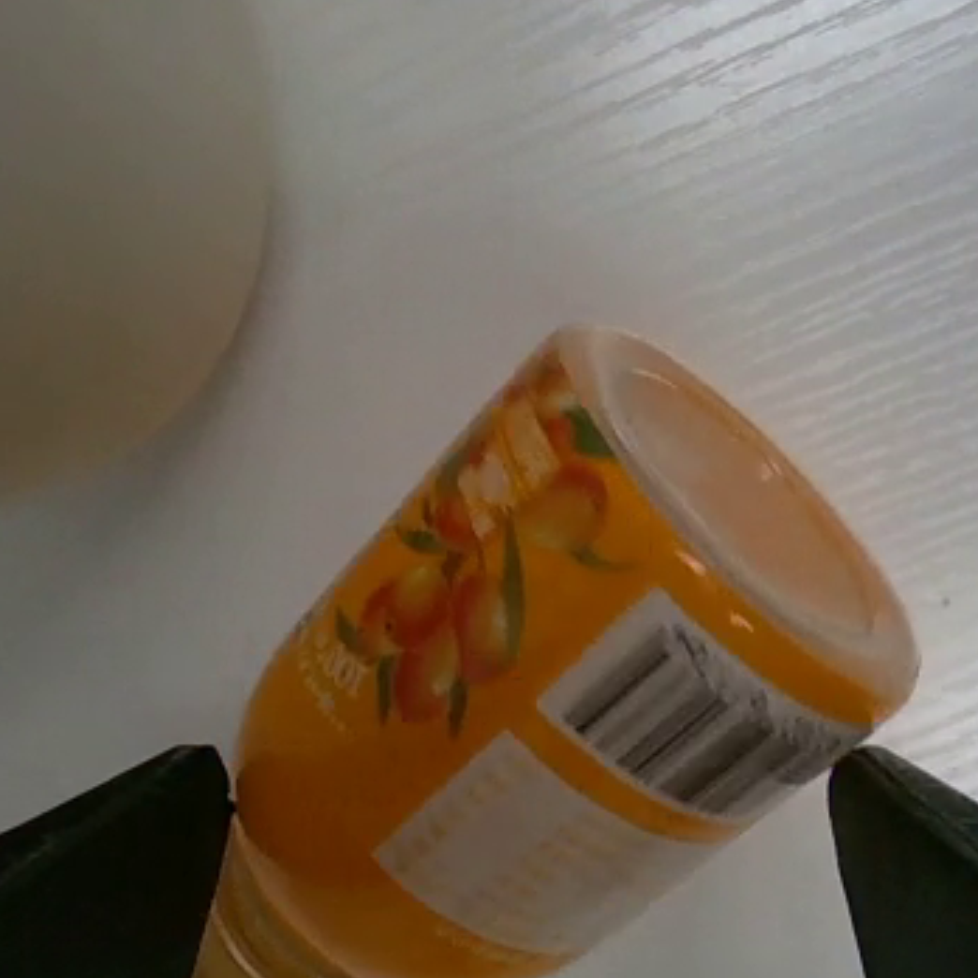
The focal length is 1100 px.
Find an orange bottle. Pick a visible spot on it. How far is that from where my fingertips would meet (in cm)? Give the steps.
Where the fingertips would meet: at (523, 768), depth ≈ 14.9 cm
Orange bottle: at (611, 633), depth ≈ 11.1 cm
Ahead = object depth - fingertip depth = 11.1 - 14.9 = -3.8 cm
Right of the fingertips ≈ 1.0 cm
Down from the fingertips ≈ -1.8 cm
Distance = √(ahead² + right² + down²) = √((-3.8)² + 1.0² + (-1.8)²) = 4.3 cm
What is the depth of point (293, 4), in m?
0.161
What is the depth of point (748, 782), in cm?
11.9
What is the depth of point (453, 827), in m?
0.122
